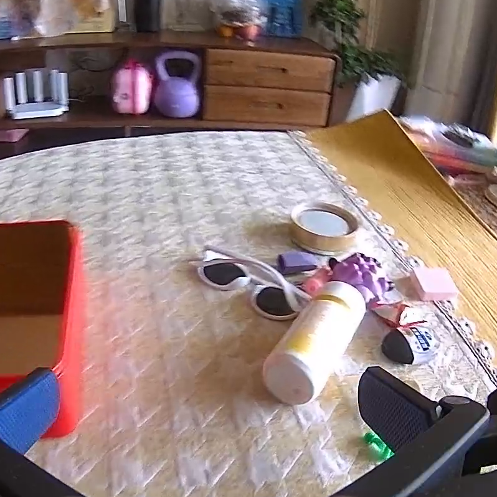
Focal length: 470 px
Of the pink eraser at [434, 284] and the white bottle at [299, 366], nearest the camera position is the white bottle.
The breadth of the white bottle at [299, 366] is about 4.3 cm.
